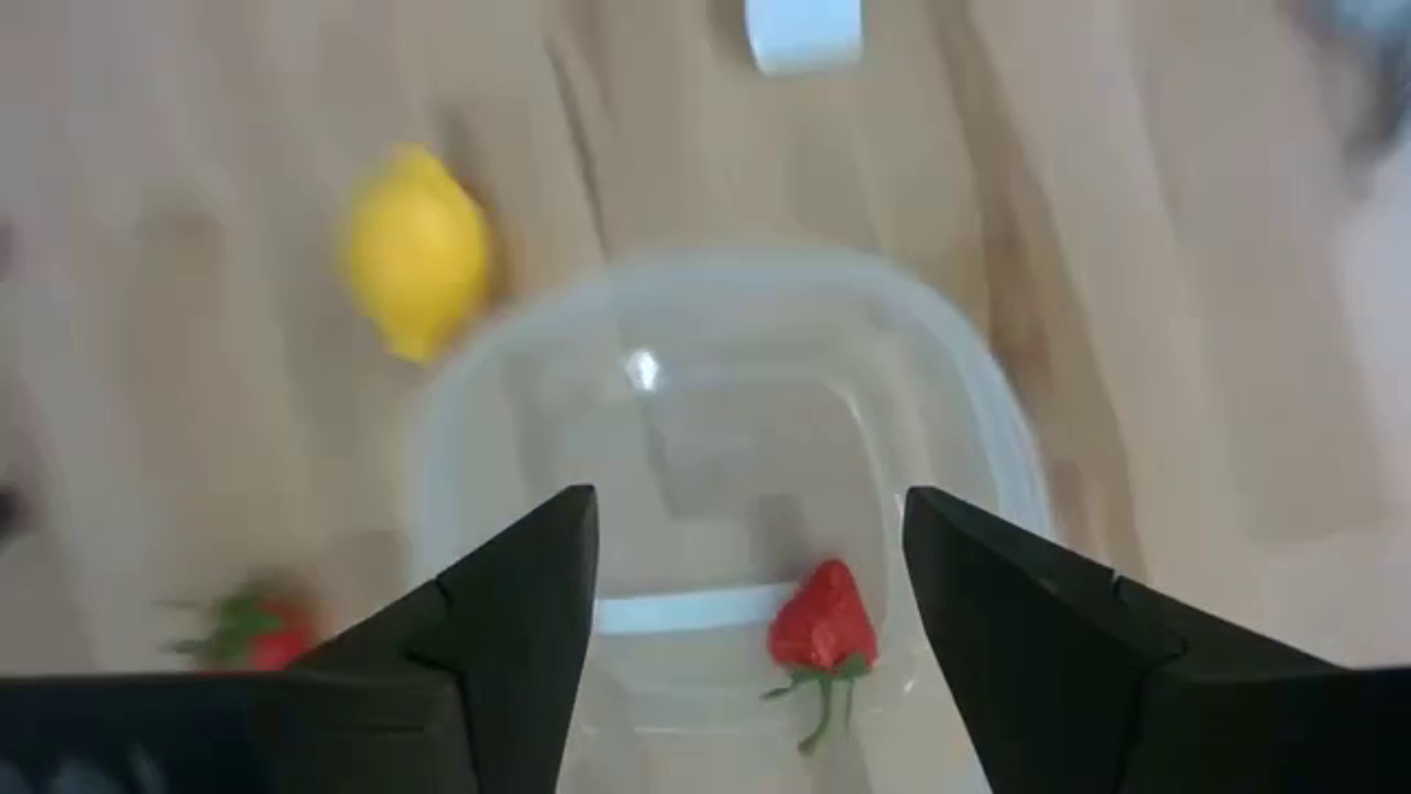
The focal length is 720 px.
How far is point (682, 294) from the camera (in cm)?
24.4
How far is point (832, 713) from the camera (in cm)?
24.6
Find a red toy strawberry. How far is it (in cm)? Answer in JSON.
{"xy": [821, 629], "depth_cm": 21.7}
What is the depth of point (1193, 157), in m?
0.225
